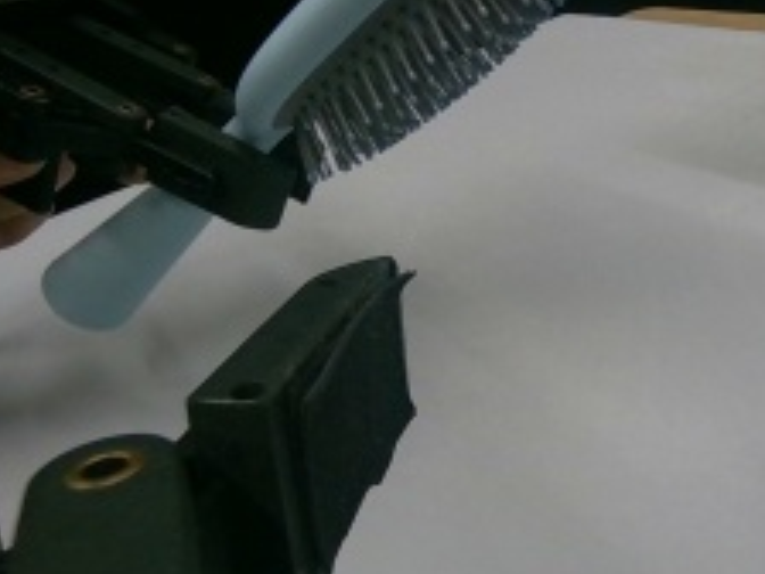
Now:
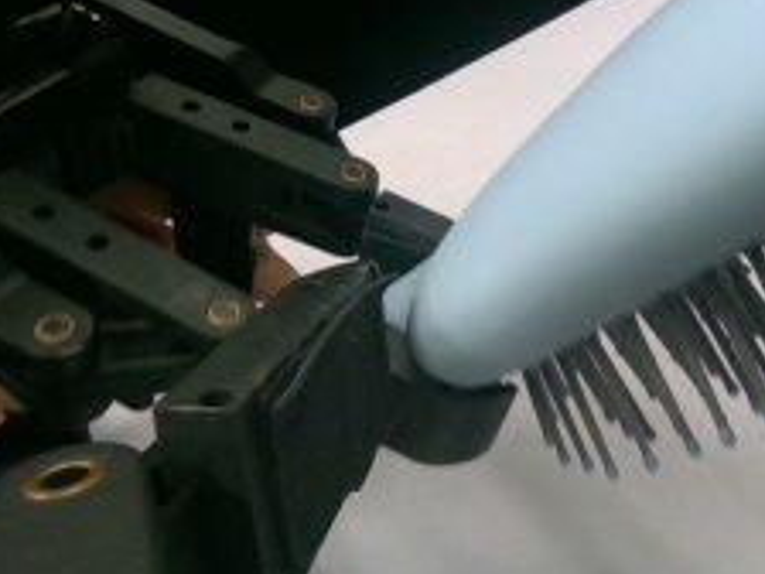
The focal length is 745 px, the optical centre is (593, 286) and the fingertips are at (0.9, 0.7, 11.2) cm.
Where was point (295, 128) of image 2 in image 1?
[170, 55]
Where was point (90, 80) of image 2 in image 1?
[46, 5]
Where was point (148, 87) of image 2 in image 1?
[78, 19]
